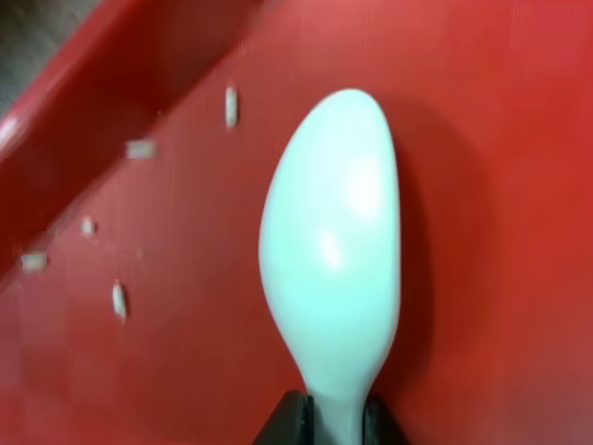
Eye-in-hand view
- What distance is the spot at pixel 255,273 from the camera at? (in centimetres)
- 10.2 cm
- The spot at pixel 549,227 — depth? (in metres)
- 0.086 m
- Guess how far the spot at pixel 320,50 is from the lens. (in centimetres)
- 9.4 cm
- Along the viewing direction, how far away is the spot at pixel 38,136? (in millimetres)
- 94 mm
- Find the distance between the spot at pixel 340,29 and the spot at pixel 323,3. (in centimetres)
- 0.6 cm
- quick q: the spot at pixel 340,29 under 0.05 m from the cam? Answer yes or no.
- no
